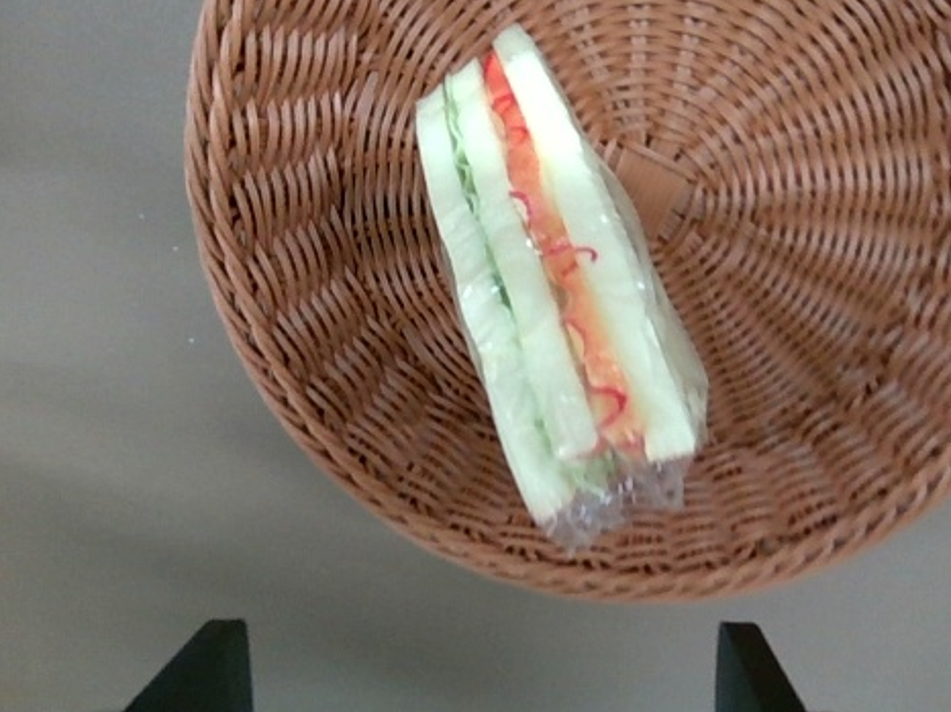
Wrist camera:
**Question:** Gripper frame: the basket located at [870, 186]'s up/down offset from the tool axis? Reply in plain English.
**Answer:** In the gripper frame, the vertical correction needed to align with the basket located at [870, 186] is 100 millimetres up.

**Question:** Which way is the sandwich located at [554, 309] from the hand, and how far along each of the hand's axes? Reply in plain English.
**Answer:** In the end effector's own frame, reaching the sandwich located at [554, 309] takes a move of 14 millimetres to the right, 62 millimetres up and 63 millimetres forward.

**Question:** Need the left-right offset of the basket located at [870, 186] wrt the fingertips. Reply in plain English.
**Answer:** The off-center distance of the basket located at [870, 186] from the gripper centerline is 126 millimetres to the right.

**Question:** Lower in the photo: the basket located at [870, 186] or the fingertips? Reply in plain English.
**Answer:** In the photo, the fingertips appear lower than the basket located at [870, 186].

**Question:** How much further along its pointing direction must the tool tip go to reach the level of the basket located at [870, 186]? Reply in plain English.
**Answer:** In the pointing direction, the distance still to close between the jaws and the basket located at [870, 186] is 131 millimetres.

